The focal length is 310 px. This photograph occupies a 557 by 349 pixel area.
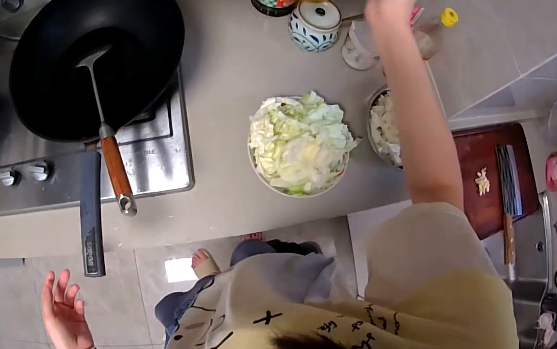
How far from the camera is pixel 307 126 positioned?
52.7 cm

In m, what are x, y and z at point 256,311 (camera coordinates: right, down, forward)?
(-0.018, 0.127, 0.273)

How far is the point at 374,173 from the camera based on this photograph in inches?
27.26

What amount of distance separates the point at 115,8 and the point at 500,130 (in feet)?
3.280

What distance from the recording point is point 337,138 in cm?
57.0

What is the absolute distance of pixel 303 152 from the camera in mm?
538

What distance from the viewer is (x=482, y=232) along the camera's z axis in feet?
2.146

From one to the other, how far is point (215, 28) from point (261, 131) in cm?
30.0

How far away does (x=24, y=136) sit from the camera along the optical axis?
1.938ft

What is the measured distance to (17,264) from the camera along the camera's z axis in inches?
46.17

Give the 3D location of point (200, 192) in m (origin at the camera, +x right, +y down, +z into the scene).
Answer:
(-0.143, 0.033, 0.569)

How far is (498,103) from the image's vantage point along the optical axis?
2.374 feet

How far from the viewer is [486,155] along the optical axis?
2.268 ft

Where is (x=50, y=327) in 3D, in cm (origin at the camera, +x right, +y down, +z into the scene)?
(-30.3, 21.5, 30.6)

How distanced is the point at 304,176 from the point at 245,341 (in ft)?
1.170
